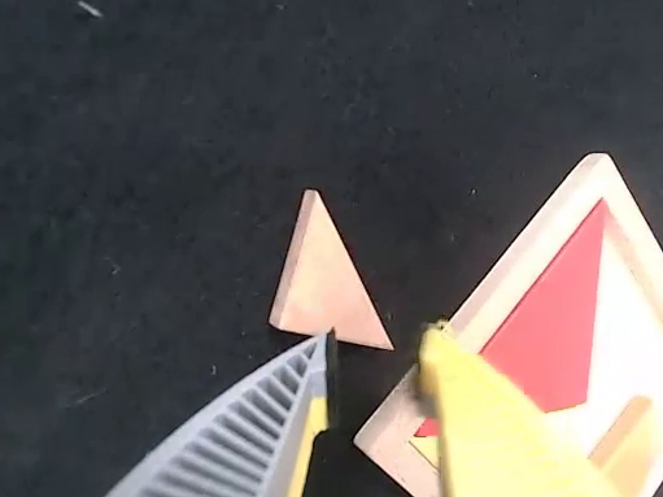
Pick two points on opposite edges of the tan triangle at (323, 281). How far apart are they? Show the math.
Actual span ≈ 2.5 cm
Opposite edges: (272, 306), (354, 267)
Span in pixels = √((354 − 272)² + (306 − 267)²) = 91 px
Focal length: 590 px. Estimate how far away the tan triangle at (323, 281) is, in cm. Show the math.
Distance from the camera = focal length × actual span ÷ span in pixels = 590 × 2.5 ÷ 91 = 16.2 cm
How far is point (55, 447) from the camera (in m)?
0.131
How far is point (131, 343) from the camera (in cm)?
13.6
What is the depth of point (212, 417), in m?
0.099
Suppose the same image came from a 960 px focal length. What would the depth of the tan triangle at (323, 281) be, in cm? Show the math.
Distance from the camera = focal length × actual span ÷ span in pixels = 960 × 2.5 ÷ 91 = 26.4 cm
